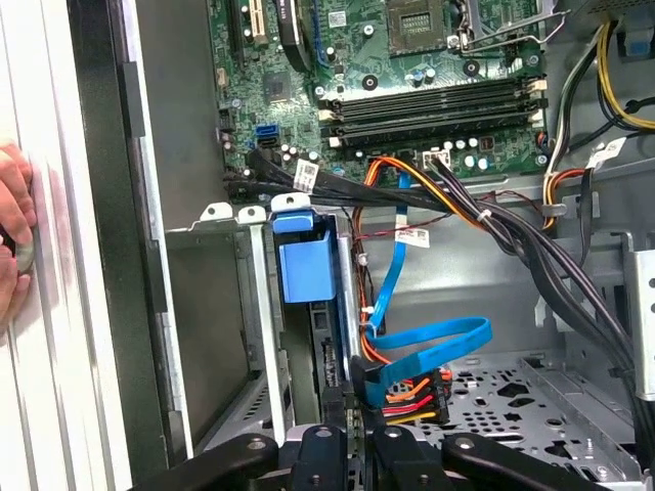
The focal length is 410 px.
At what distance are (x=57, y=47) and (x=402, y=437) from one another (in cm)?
42.6

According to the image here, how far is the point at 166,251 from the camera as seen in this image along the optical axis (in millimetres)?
177

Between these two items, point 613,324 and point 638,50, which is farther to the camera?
point 638,50

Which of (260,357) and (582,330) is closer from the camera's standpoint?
(582,330)

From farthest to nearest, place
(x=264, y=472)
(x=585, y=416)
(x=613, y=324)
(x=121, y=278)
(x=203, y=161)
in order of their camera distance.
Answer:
(x=203, y=161) → (x=585, y=416) → (x=613, y=324) → (x=121, y=278) → (x=264, y=472)

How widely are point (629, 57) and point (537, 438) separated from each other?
0.28 meters

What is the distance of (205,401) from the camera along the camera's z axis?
0.24m

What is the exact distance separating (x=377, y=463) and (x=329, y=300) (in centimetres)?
8.6

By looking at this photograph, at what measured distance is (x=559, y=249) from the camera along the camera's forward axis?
0.766ft

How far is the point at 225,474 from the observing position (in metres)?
0.09

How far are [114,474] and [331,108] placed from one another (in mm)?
381

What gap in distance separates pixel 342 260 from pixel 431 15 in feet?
0.73

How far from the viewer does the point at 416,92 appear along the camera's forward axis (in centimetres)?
30.2

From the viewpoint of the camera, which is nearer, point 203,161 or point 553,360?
point 203,161

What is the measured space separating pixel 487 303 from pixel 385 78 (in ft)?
0.64

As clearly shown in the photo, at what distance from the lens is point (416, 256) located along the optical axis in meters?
0.33

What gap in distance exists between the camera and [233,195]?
0.32 metres

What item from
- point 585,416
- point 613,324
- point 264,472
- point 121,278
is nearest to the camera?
point 264,472

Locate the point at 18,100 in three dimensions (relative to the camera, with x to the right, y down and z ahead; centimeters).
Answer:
(-27.8, -13.6, 36.5)

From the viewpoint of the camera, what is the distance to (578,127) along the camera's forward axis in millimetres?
300

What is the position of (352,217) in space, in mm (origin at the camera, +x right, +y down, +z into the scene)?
(18, -21, 264)

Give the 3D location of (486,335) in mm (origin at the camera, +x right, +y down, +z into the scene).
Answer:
(74, 39, 186)

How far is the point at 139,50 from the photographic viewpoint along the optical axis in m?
0.17
